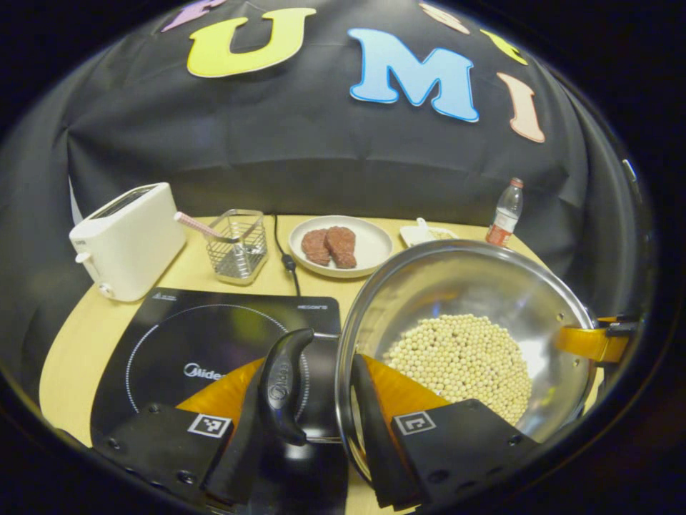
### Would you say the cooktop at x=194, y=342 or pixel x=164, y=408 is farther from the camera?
the cooktop at x=194, y=342

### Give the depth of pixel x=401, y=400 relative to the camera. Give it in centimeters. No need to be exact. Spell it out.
eight centimetres

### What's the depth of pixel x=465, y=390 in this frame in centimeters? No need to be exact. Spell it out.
fifteen centimetres

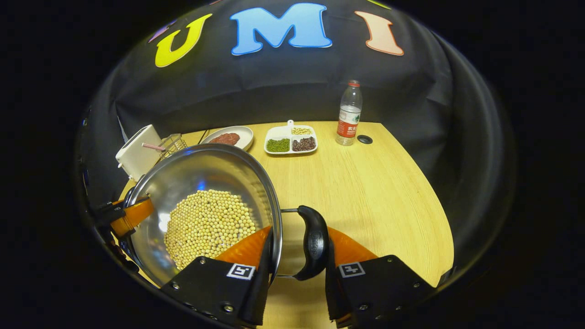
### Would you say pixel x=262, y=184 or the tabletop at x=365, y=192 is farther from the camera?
the tabletop at x=365, y=192

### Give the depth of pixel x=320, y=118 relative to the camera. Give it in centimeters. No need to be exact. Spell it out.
fifty-five centimetres

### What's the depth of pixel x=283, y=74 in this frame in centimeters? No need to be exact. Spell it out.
forty-one centimetres

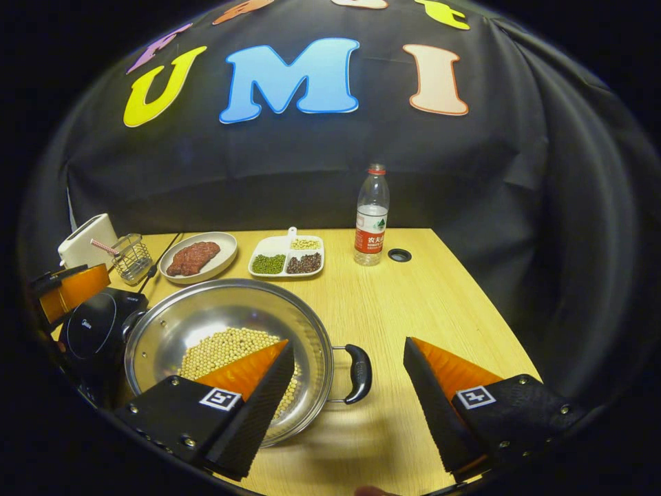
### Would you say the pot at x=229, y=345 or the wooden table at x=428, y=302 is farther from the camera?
the wooden table

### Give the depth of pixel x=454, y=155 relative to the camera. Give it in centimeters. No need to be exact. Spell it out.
forty-seven centimetres

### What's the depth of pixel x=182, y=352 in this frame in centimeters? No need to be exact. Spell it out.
twenty-three centimetres

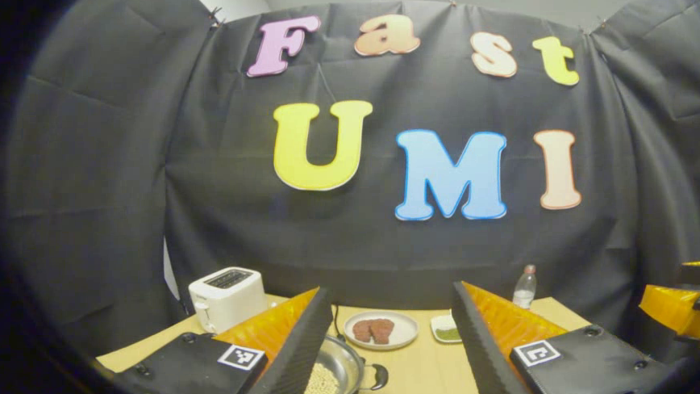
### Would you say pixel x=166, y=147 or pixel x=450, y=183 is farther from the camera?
pixel x=166, y=147

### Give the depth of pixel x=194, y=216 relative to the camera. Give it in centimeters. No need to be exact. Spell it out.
ninety-two centimetres

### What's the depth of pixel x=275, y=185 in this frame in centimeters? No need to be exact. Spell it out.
eighty-seven centimetres

